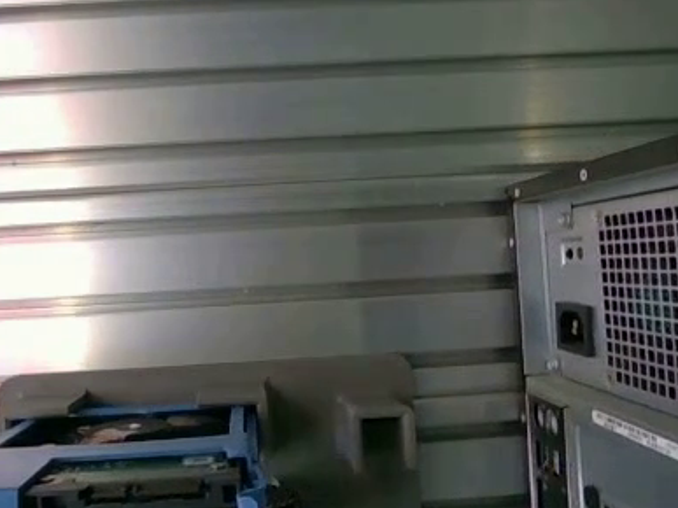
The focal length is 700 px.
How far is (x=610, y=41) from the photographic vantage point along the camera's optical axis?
0.40m

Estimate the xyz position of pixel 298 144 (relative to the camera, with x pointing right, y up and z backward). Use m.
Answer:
(-0.022, 0.059, -0.374)

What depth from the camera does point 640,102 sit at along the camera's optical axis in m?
0.40

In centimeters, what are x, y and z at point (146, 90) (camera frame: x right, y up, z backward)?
(-10.4, 8.8, -36.3)

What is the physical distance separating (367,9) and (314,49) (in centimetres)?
3.7

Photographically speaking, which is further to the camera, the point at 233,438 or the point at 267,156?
the point at 267,156

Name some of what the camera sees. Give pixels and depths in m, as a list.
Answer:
- disk (109, 491): 0.210 m

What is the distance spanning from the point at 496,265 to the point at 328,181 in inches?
4.02

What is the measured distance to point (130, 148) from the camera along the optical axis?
36.1 cm

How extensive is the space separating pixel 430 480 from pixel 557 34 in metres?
0.25

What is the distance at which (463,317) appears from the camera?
384 millimetres

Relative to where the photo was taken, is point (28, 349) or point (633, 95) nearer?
point (28, 349)

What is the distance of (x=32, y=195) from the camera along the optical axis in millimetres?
354

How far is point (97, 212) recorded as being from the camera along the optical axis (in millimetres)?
358

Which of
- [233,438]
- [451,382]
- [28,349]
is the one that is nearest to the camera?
[233,438]

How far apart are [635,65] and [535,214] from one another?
10.6 centimetres

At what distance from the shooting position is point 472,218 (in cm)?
38.7

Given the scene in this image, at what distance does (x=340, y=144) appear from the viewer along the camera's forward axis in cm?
37.7
